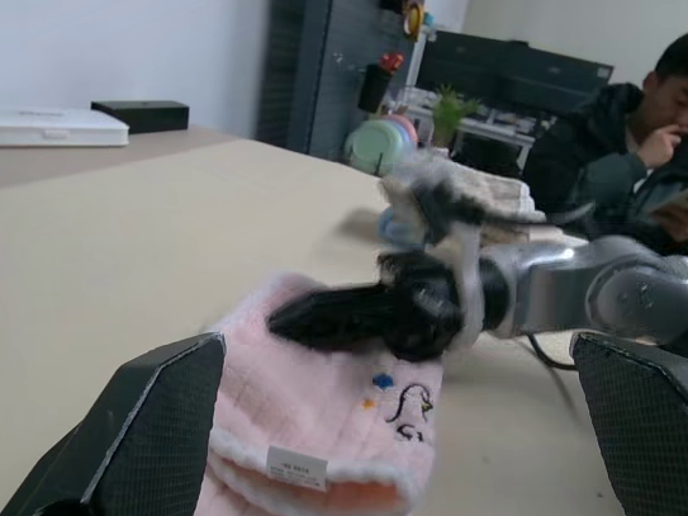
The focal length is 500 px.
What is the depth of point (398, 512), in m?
0.196
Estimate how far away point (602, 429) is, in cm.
9.1
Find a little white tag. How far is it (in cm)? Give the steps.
Position in the image: (298, 465)
Endpoints: (268, 460), (326, 477)
Span in pixels = sqrt((326 - 268)^2 + (477 - 460)^2) = 60 px
Actual span ≈ 2.4 cm
Depth = focal length * actual span / span in pixels = 500 * 2.4 / 60 = 20.0 cm
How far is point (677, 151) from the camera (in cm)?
102.3
